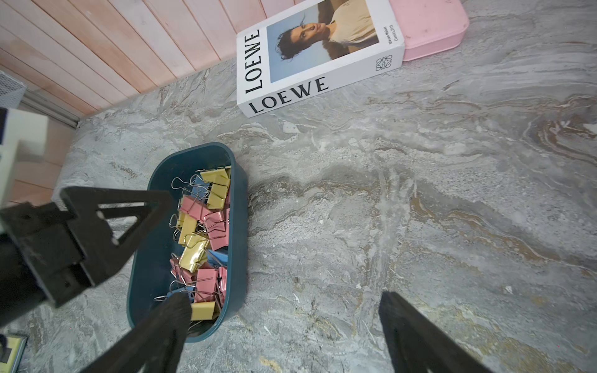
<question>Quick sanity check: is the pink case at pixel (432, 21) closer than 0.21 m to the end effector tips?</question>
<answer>nope</answer>
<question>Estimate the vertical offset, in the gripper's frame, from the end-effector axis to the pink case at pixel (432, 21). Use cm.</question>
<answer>up 15.0 cm</answer>
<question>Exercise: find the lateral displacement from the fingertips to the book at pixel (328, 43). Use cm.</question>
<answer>right 6.6 cm</answer>
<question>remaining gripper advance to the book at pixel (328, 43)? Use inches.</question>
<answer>roughly 13.4 in</answer>
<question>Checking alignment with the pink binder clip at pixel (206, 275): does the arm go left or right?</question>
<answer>left</answer>
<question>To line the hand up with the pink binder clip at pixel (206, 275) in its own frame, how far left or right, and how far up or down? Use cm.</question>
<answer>left 11.6 cm, down 15.2 cm</answer>
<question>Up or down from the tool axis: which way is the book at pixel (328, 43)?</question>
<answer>up</answer>
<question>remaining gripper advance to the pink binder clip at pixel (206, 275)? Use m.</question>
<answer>roughly 0.148 m</answer>
